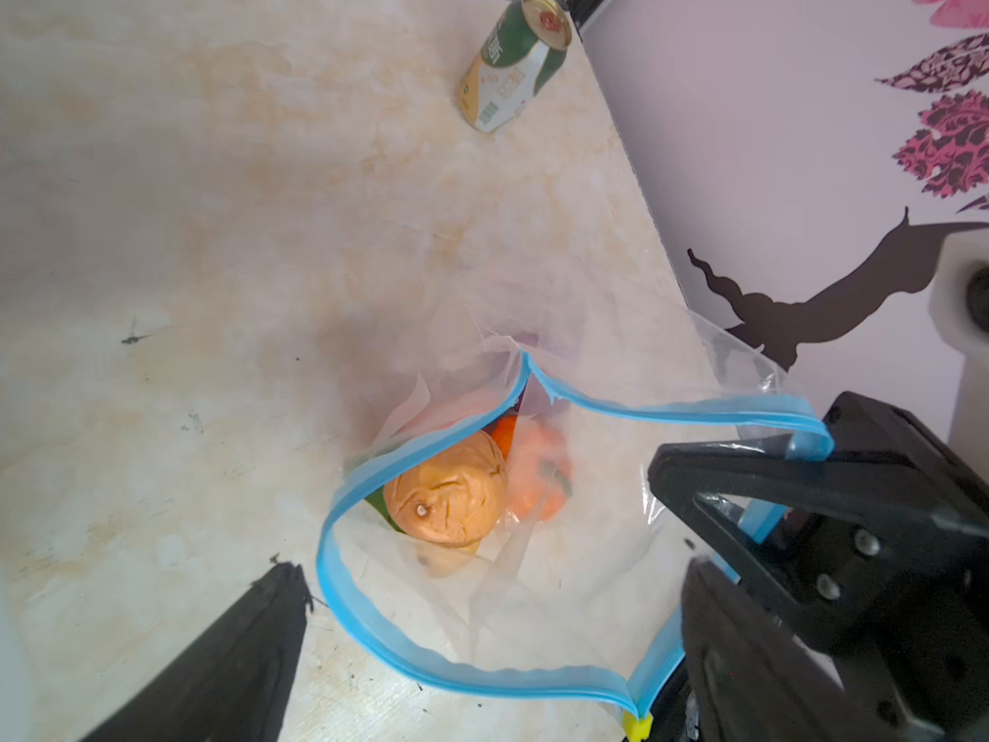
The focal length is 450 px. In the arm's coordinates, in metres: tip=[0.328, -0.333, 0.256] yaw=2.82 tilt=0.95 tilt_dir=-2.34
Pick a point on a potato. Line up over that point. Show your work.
Potato: pixel (442, 501)
Going straight down, the gripper lands at: (288, 540)
Error right in the image ≈ 0.066 m
Error up in the image ≈ 0.021 m
Image right, in the arm's axes = (cos(yaw), sin(yaw)) = (cos(2.82), sin(2.82)) = (-0.949, 0.316)
Image up, in the arm's axes = (-sin(yaw), cos(yaw)) = (-0.316, -0.949)
Move = error right × image right + error up × image up = 0.066 × (-0.949, 0.316) + 0.021 × (-0.316, -0.949) = (-0.069, 0.001) m
New position = tip + move = (0.328, -0.333) + (-0.069, 0.001) = (0.259, -0.332) m
Length of the move = √((-0.069)² + 0.001²) = 0.069 m
Already lined up (within 0.02 m)? 0.069 ≥ 0.02, so no
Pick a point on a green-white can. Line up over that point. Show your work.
Green-white can: pixel (516, 60)
Going straight down, the gripper lands at: (288, 540)
Error right in the image ≈ 0.122 m
Error up in the image ≈ 0.359 m
Image right, in the arm's axes = (cos(yaw), sin(yaw)) = (cos(2.82), sin(2.82)) = (-0.949, 0.316)
Image up, in the arm's axes = (-sin(yaw), cos(yaw)) = (-0.316, -0.949)
Move = error right × image right + error up × image up = 0.122 × (-0.949, 0.316) + 0.359 × (-0.316, -0.949) = (-0.229, -0.302) m
New position = tip + move = (0.328, -0.333) + (-0.229, -0.302) = (0.099, -0.635) m
Length of the move = √((-0.229)² + (-0.302)²) = 0.379 m
Already lined up (within 0.02 m)? 0.379 ≥ 0.02, so no
